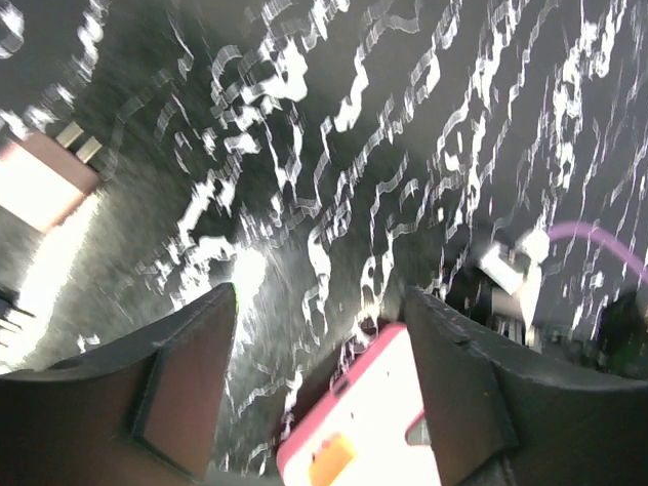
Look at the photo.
Query: Distance of the spot at pixel [589, 31] relative to the spot at pixel [323, 468] (metres)?
Result: 0.496
Query: What's the z-distance of the spot at pixel [323, 468] from the camera (metres)?
Result: 0.284
Query: Estimate the distance between the camera and the spot at pixel [138, 247]. In metres, please.
Result: 0.267
Query: Has the spot at pixel [464, 152] got more than 0.6 meters of space between it and the camera? Write 1 for yes and 0 for no.
Result: 0
Query: At what distance from the camera does the spot at pixel [82, 400] appear (metres)?
Result: 0.055
Query: how far between the spot at pixel [464, 152] and the spot at pixel [195, 428]
In metres, please.
Result: 0.336
Query: The spot at pixel [195, 428] — depth (metres)?
Result: 0.103
